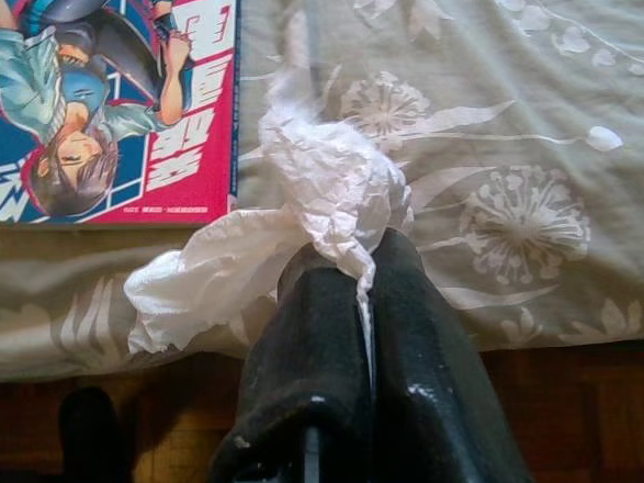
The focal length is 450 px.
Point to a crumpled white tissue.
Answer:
(296,218)

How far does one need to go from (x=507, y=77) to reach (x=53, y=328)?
31.2cm

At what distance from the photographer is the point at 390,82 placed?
264 millimetres

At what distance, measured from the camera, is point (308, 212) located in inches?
3.05

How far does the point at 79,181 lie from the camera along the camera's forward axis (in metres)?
0.235

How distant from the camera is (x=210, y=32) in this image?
0.835 feet

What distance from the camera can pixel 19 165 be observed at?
0.235m

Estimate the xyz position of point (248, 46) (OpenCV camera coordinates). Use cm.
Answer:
(-4.4, -11.6, 26.0)

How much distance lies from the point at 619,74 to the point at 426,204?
0.155 meters

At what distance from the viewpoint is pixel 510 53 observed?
27.2 cm

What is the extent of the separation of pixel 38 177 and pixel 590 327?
34.1 cm

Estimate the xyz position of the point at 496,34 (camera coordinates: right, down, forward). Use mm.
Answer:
(111, -131, 274)

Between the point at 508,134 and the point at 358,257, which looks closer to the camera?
the point at 358,257

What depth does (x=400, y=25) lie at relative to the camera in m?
0.271

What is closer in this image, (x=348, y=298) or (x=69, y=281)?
(x=348, y=298)

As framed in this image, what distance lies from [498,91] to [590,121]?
60 mm

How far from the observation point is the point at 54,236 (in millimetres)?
242

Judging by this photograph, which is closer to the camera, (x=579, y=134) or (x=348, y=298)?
(x=348, y=298)
